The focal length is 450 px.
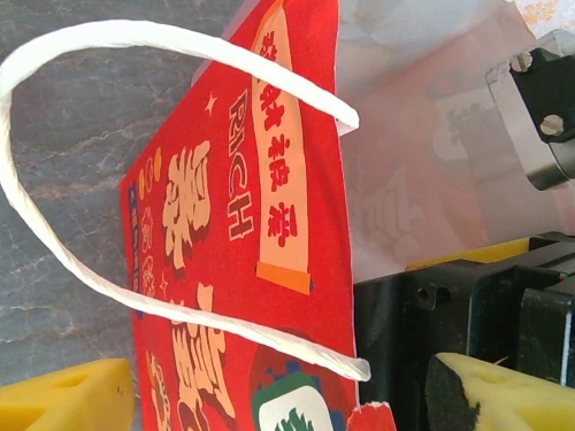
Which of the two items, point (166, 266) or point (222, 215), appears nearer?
point (222, 215)

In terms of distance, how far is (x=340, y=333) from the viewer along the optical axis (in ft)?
0.379

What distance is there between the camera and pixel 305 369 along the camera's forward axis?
129 mm

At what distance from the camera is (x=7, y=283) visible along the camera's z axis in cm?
29.7

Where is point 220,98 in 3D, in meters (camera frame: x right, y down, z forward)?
(-0.028, -0.049, 0.187)

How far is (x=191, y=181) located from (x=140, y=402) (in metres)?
0.187

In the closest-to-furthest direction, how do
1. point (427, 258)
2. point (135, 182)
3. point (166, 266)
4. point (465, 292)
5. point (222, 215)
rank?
point (465, 292) < point (222, 215) < point (166, 266) < point (427, 258) < point (135, 182)

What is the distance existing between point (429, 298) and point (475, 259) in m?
0.079

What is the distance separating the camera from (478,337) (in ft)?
0.349

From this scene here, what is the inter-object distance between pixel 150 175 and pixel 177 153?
5.4cm

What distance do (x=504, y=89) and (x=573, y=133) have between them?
0.022 m

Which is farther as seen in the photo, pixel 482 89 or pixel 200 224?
pixel 482 89

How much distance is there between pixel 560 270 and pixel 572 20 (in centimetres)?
76.3

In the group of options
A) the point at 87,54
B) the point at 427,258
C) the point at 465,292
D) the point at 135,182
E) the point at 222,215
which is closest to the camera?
the point at 465,292

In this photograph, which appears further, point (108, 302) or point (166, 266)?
point (108, 302)

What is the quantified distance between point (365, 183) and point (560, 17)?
60.9cm

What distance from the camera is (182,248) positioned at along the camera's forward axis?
221 mm

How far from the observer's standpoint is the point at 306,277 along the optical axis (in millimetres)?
122

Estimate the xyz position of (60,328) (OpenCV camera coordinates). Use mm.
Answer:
(-157, 78, 307)

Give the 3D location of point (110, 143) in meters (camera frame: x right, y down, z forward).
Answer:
(-0.145, -0.059, 0.364)

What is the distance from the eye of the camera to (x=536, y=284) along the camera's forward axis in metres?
0.115

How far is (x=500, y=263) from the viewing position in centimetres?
11.7

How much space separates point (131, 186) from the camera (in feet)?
1.039
